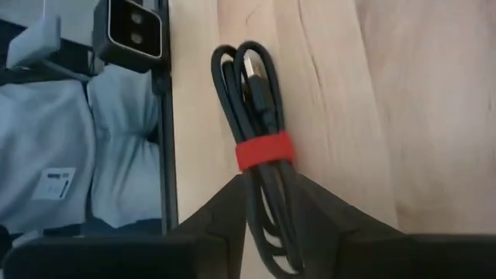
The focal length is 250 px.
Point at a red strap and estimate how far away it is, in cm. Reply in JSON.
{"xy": [262, 149], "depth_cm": 12.5}
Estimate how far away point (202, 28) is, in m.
0.196
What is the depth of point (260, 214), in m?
0.127
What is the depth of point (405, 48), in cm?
11.2
